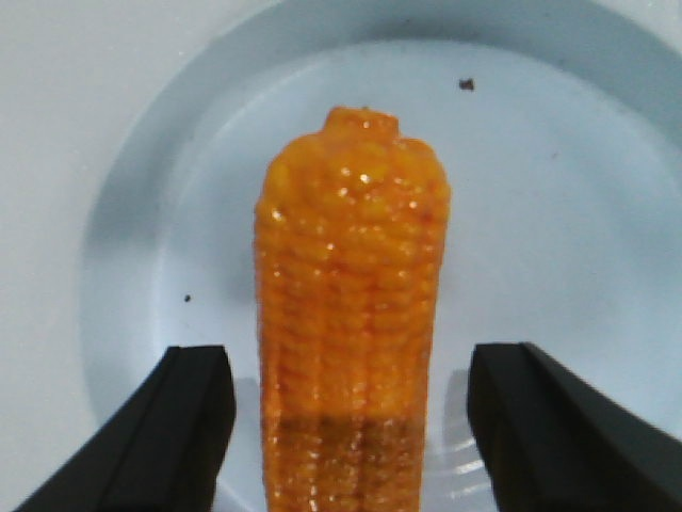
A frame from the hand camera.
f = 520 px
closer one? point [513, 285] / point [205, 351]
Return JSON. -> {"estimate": "point [205, 351]"}
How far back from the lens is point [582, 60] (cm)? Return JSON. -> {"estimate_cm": 13.3}
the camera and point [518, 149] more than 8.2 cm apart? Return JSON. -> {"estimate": true}
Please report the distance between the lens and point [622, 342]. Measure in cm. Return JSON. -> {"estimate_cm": 14.2}
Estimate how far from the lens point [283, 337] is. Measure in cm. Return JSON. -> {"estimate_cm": 11.1}
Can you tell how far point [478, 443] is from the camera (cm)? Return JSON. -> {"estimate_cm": 10.6}
